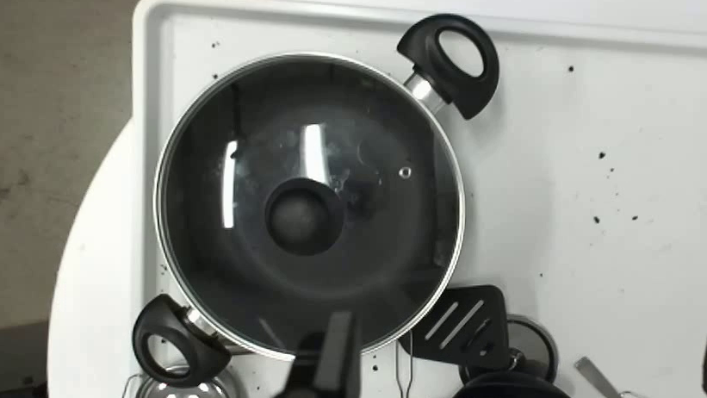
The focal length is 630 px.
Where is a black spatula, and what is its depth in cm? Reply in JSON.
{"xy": [463, 329], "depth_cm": 57.0}
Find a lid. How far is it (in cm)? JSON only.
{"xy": [375, 271], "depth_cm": 56.6}
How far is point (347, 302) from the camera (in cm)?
56.7
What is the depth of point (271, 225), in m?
0.448
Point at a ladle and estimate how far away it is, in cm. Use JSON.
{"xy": [519, 394], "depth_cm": 58.4}
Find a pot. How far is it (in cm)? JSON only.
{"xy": [486, 75], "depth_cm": 46.7}
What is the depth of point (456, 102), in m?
0.479
